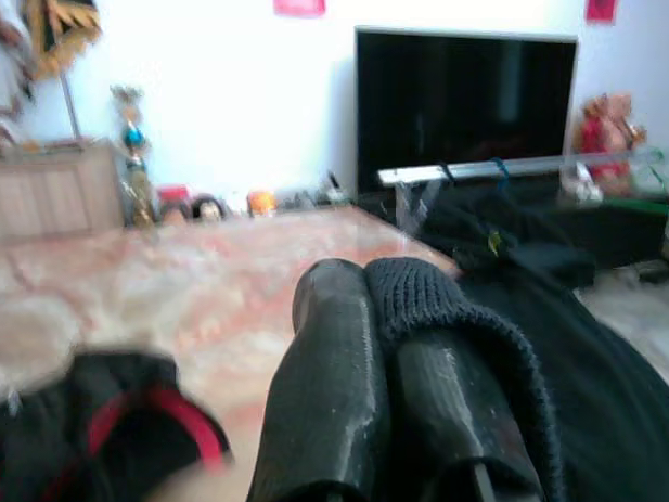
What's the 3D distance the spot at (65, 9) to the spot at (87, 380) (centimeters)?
136.5

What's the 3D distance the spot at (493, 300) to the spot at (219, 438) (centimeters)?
29.7

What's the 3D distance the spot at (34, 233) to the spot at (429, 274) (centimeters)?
104.0

